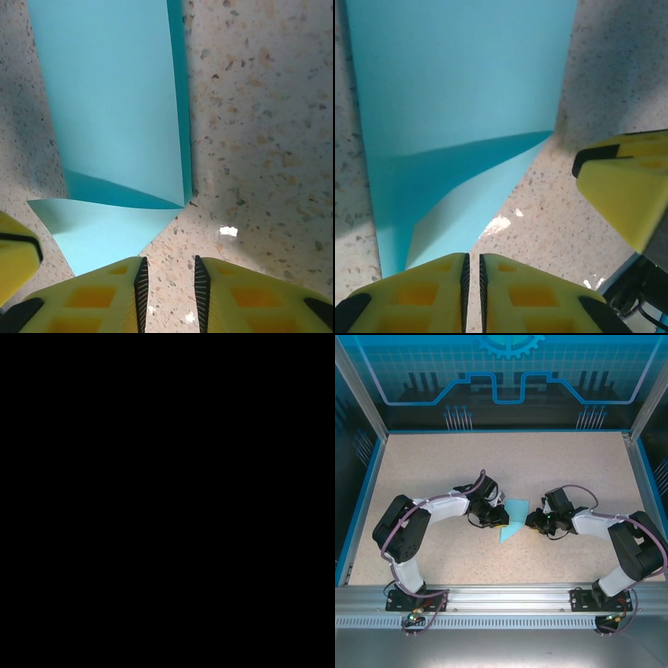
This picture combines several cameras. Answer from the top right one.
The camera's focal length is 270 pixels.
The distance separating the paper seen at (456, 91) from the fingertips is 6.5 cm.
